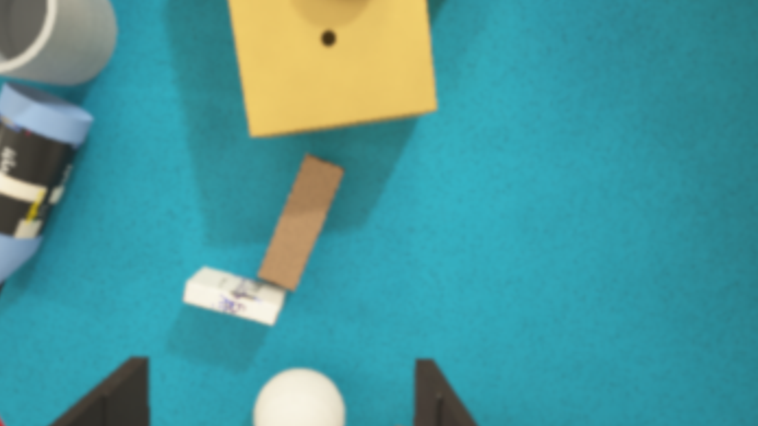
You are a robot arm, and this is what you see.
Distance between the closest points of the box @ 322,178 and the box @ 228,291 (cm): 0.5 centimeters
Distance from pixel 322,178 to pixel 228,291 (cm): 8.8 centimeters
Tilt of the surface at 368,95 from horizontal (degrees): 0 degrees
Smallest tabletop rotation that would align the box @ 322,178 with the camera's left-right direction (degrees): 67 degrees
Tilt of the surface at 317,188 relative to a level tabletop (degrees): 0 degrees
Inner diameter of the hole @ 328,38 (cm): 0.8 centimeters
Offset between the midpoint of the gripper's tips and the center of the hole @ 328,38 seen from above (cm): 11.5 centimeters
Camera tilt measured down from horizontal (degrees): 82 degrees
